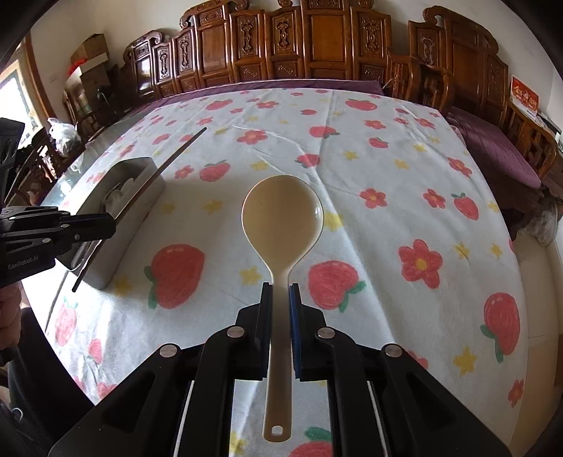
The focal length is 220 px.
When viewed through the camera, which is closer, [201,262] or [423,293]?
[423,293]

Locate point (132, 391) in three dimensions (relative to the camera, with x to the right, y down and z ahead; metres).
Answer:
(-0.047, 0.049, 0.043)

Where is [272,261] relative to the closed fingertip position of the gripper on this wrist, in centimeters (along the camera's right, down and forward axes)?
(-0.6, -2.2, 0.1)

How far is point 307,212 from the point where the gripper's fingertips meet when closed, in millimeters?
57

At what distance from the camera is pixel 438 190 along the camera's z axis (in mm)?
245

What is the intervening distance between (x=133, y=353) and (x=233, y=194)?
0.230 metres

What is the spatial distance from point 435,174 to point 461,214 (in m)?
0.083

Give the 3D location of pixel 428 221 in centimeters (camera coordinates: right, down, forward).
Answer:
(17.8, -1.9, 21.7)

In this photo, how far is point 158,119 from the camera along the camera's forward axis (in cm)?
55.1

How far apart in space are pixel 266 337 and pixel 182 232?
209 millimetres

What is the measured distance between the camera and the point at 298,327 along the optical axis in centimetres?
8.3

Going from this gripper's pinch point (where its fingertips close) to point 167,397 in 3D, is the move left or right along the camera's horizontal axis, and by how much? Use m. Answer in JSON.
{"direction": "left", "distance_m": 0.035}

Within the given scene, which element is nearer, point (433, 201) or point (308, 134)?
point (433, 201)

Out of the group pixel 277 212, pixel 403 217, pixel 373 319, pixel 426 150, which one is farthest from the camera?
pixel 426 150

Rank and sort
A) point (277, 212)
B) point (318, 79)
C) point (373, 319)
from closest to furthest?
1. point (277, 212)
2. point (373, 319)
3. point (318, 79)

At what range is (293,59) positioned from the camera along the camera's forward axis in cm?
90.5

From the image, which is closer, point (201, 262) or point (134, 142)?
point (201, 262)

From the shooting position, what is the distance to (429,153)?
0.296m

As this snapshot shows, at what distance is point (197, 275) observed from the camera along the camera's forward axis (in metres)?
0.212

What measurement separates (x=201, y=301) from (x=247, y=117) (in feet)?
1.298

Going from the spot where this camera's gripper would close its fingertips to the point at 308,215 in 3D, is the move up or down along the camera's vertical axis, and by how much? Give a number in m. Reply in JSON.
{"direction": "up", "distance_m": 0.051}

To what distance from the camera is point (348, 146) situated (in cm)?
31.6

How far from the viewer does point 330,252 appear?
0.689 ft

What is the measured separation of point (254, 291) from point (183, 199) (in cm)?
17.8

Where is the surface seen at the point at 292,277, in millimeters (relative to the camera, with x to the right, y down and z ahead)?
(11, 38, 199)

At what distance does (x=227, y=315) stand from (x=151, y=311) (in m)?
0.089

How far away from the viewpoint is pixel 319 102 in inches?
17.41
